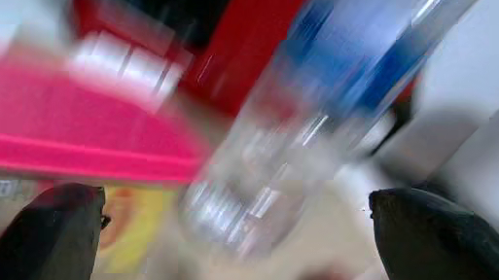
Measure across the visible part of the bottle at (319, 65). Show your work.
Physical size ≈ 5.6 cm
Edges: (287, 39), (380, 114)
Apparent size = sqrt((380 - 287)^2 + (114 - 39)^2) = 119 px
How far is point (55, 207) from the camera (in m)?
0.076
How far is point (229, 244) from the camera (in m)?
0.219
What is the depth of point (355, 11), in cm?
16.3
